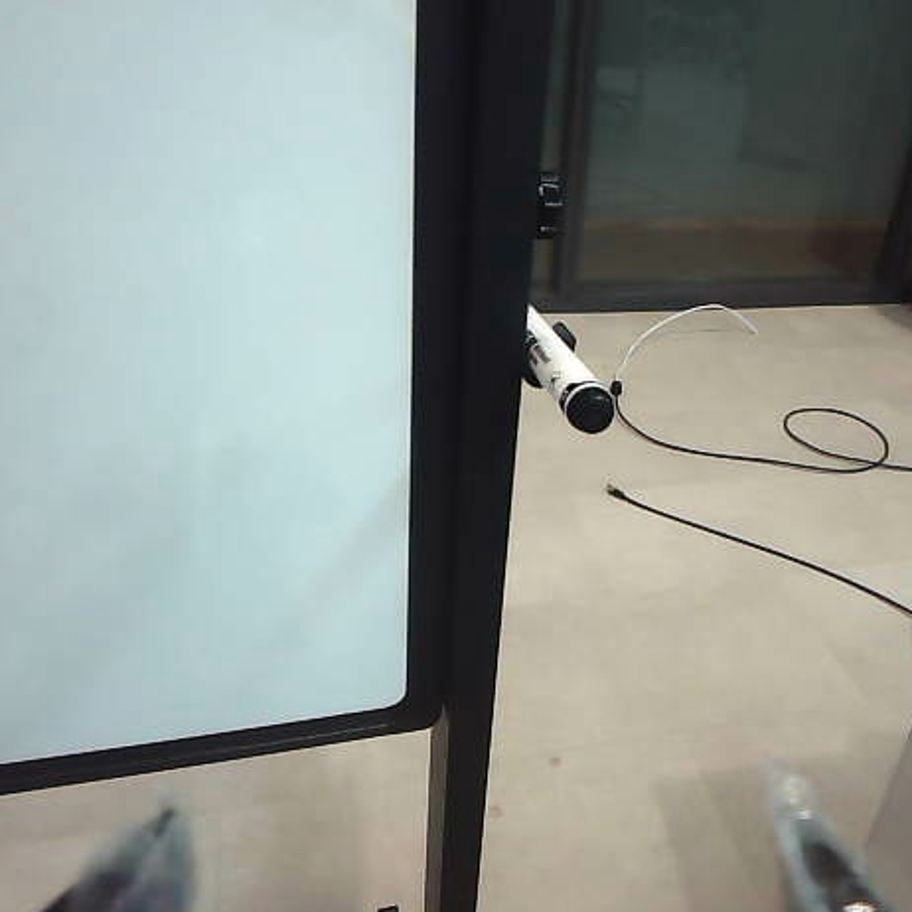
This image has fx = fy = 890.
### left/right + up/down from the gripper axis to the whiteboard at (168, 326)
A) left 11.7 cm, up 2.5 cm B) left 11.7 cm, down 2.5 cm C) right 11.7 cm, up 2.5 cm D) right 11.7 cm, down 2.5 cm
B

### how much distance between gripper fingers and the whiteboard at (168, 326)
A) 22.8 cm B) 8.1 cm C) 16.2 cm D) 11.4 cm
A

